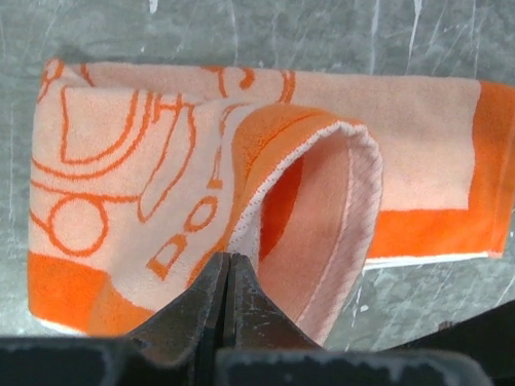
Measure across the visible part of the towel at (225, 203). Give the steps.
True size ~ 43.6 cm
Edges: (31, 195), (510, 216)
Apparent size = sqrt((510 - 31)**2 + (216 - 195)**2) = 479 px
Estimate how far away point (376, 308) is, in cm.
43.8
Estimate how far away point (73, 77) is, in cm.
32.8
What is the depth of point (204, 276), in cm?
11.4
